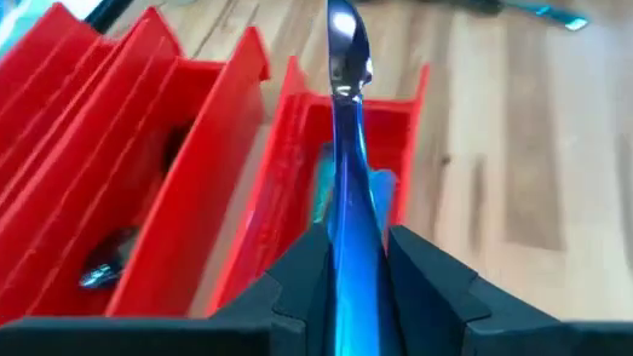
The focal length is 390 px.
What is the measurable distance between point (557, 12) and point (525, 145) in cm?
21.1

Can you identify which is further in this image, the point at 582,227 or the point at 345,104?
the point at 582,227

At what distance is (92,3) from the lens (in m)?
0.528

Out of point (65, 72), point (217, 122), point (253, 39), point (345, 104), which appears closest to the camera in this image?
point (345, 104)

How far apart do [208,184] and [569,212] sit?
287mm

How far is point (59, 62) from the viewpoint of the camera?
37.7cm

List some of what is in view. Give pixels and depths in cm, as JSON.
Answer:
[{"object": "iridescent blue spoon", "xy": [349, 220], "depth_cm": 10.2}]

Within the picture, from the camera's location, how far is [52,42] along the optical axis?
1.210 ft

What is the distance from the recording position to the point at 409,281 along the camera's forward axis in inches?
3.25

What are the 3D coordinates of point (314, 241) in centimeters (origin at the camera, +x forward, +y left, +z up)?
(9.3, 0.1, -1.5)

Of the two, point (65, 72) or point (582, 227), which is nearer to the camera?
point (582, 227)

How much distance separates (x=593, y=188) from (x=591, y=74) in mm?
142

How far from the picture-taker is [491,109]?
38.0 centimetres

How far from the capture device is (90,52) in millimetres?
408

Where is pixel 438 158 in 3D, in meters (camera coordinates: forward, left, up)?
(0.355, -0.111, 0.018)

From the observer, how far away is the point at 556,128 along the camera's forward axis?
360 millimetres

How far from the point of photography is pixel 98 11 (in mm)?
513

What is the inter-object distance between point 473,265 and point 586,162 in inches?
5.72
